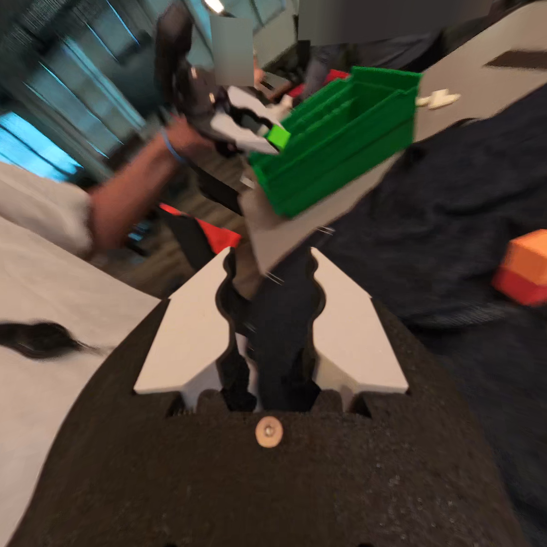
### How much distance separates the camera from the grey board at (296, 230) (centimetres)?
Approx. 43.8 centimetres.

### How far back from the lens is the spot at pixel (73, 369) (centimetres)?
Approx. 20.7 centimetres.

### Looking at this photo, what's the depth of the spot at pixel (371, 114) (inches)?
Approx. 14.0 inches.

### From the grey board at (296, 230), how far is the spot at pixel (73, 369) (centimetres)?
Approx. 36.3 centimetres.

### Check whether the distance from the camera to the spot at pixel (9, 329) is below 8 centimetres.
No.

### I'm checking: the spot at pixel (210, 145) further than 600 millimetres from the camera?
No.

